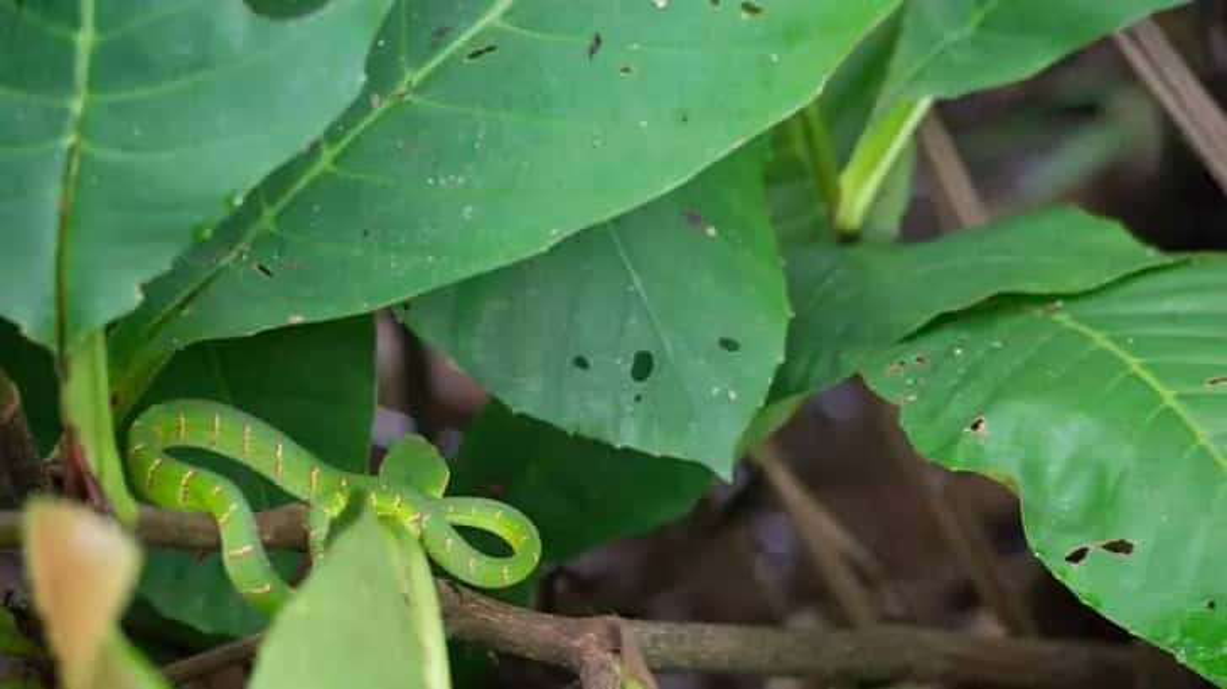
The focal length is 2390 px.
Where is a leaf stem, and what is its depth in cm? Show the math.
Location: (95, 421)
Opposite edges: (76, 346), (120, 521)
Size in pixels = √((120 − 76)² + (521 − 346)²) = 180 px
Physical size ≈ 4.7 cm
Distance from the camera = focal length × physical size ÷ size in pixels = 2390 × 4.7 ÷ 180 = 62.4 cm
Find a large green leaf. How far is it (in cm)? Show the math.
Location: (937, 285)
Opposite edges: (792, 325), (1126, 231)
Size in pixels = √((1126 − 792)² + (325 − 231)²) = 347 px
Physical size ≈ 11.6 cm
Distance from the camera = focal length × physical size ÷ size in pixels = 2390 × 11.6 ÷ 347 = 79.9 cm
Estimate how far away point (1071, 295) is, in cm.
77.6
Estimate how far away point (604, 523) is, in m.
0.858
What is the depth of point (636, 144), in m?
0.706
